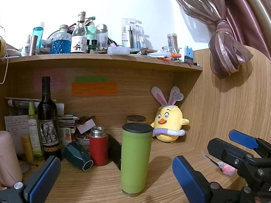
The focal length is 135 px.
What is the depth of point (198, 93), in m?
0.512
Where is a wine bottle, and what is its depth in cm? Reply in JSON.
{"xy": [47, 121], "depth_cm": 38.1}
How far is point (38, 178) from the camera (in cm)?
7.4
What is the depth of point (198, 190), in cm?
6.5
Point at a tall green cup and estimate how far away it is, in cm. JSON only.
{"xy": [134, 159], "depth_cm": 26.8}
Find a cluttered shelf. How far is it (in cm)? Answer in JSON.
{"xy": [94, 59], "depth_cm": 36.3}
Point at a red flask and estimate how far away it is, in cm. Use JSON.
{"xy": [98, 145], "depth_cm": 41.2}
